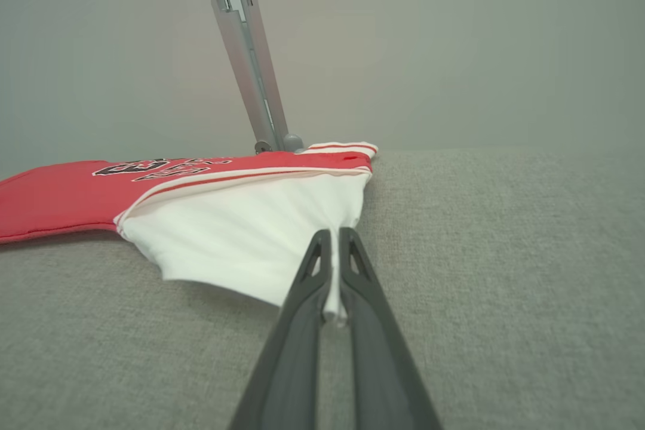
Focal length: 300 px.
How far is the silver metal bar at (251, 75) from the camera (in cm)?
56.9
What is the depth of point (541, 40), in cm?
42.3
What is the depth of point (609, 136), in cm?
48.5
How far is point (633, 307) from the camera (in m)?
0.143
